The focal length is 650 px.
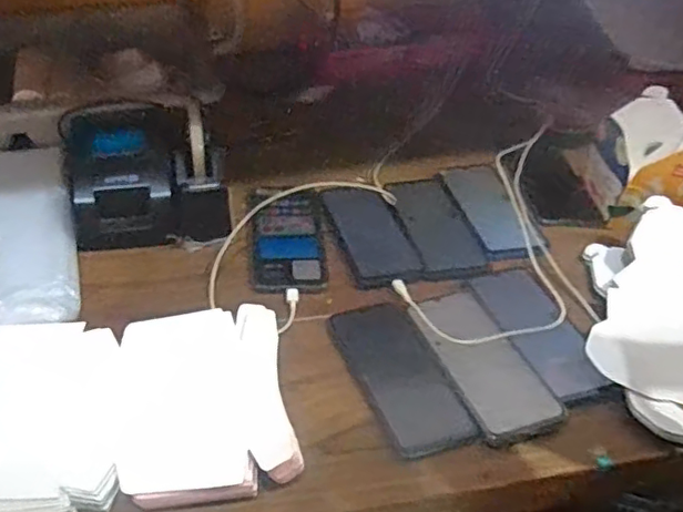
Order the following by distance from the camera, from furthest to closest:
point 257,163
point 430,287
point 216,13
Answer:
point 257,163, point 216,13, point 430,287

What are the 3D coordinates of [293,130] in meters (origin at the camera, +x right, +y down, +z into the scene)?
(-0.078, -0.190, 1.010)

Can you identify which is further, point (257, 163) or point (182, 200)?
point (257, 163)

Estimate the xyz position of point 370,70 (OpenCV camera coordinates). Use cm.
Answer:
(3.6, -26.6, 98.0)

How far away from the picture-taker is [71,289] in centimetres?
62.8

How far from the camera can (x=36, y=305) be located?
0.601 meters

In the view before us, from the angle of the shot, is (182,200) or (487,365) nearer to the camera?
(487,365)

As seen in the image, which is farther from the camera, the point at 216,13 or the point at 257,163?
the point at 257,163

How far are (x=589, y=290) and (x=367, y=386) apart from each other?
0.285 m

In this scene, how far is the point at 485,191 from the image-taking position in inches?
32.67

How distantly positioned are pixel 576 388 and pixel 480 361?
8.4 centimetres

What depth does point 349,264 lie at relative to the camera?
28.02 inches

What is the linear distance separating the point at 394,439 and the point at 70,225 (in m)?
0.402

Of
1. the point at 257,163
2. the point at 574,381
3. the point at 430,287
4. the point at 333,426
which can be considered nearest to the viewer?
the point at 333,426

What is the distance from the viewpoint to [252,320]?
0.595 metres

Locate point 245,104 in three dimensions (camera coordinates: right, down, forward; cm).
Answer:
(-14.8, -22.6, 98.7)

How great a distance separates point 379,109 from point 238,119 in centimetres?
20.9

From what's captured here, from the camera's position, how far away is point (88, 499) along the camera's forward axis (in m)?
0.466

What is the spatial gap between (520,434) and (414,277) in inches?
7.85

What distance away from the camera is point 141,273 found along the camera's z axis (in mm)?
666

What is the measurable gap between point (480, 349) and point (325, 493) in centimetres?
21.5

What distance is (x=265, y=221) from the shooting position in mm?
741

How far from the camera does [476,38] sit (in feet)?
3.095
